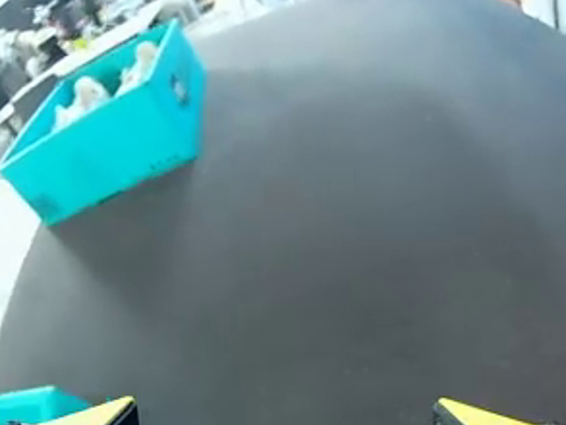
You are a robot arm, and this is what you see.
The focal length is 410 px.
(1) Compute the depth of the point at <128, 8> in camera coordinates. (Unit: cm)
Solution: The estimated depth of the point at <128, 8> from the camera is 288.5 cm.
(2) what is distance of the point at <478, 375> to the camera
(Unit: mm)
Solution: From the lens, the point at <478, 375> is about 246 mm away.
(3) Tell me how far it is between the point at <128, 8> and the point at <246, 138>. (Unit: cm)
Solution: The real-world distance between the point at <128, 8> and the point at <246, 138> is approximately 305.2 cm.
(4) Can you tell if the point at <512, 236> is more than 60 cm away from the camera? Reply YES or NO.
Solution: NO.
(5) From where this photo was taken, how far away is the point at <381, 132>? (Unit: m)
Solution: Looking through the camera, the point at <381, 132> is about 0.477 m away.
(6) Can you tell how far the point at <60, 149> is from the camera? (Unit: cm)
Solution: The camera sees the point at <60, 149> at a depth of 52.7 cm.
